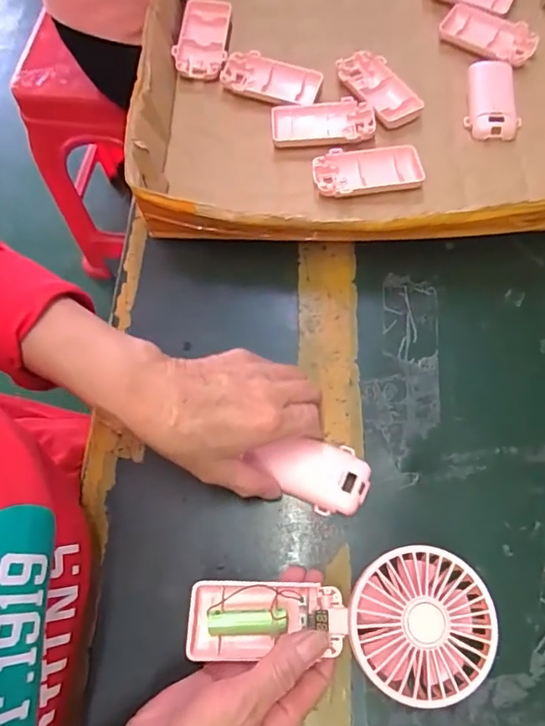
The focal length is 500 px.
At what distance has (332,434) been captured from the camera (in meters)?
0.376

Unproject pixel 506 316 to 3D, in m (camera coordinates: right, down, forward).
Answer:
(0.197, -0.037, 0.405)

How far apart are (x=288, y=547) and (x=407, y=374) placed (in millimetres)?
161

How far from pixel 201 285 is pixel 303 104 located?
0.214 metres

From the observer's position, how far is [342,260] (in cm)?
43.7

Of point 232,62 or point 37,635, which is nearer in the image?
point 37,635

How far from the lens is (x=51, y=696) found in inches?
10.53

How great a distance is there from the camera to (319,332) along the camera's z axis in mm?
414

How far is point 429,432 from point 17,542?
0.274 m

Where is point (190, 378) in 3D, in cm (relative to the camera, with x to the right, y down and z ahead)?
(-4.8, 1.2, 30.8)

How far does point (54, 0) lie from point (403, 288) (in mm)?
662

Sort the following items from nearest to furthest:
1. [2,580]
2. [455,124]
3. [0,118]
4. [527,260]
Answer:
[2,580], [527,260], [455,124], [0,118]

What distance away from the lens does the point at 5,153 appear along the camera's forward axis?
1557mm

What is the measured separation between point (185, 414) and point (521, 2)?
0.562m

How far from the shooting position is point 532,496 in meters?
0.343

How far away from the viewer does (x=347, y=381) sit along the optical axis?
1.295 feet

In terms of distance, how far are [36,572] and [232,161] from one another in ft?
1.252

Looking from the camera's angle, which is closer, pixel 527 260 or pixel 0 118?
pixel 527 260

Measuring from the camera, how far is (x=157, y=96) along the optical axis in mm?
467

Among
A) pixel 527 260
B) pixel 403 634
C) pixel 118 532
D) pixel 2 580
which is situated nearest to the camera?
pixel 2 580

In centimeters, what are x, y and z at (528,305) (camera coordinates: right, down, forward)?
(21.6, -4.7, 40.5)

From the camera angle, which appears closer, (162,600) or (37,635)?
(37,635)

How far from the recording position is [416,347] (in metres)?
0.400
